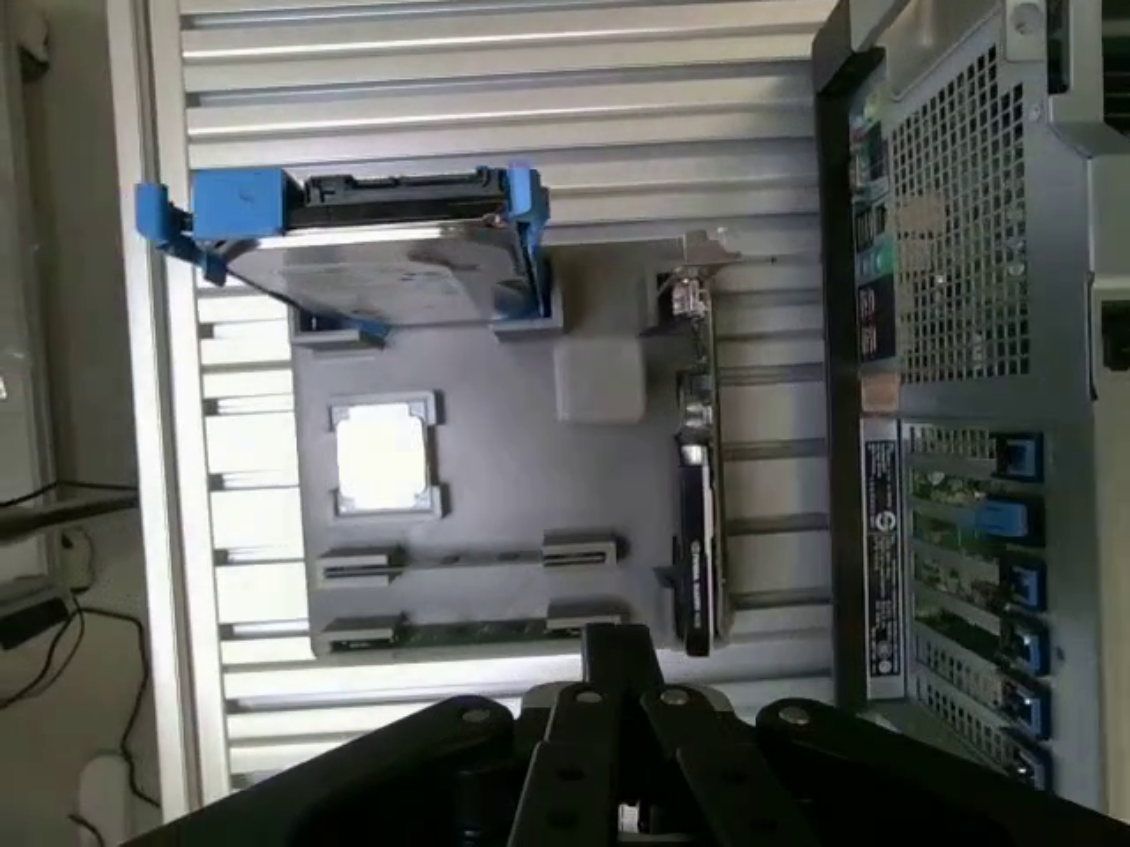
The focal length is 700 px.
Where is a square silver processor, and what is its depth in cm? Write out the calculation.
Position in the image: (382, 433)
Endpoints: (382, 398), (389, 514)
Apparent size = sqrt((389 - 382)**2 + (514 - 398)**2) = 116 px
Actual size ~ 5.8 cm
Distance from the camera = focal length * actual size / apparent size = 700 * 5.8 / 116 = 35.0 cm
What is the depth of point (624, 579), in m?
0.355
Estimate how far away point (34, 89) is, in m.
1.221
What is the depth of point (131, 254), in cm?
36.0
